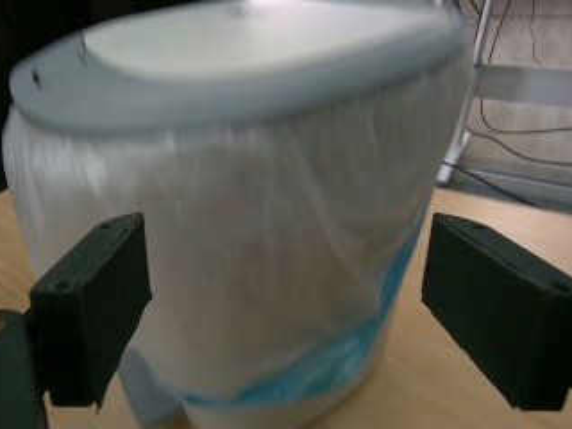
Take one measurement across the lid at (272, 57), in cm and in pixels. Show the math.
Actual size ~ 19.2 cm
Edges: (10, 82), (464, 39)
Apparent size = sqrt((464 - 10)**2 + (82 - 39)**2) = 456 px
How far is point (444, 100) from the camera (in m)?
0.149
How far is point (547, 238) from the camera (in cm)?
40.5
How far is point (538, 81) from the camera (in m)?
1.494
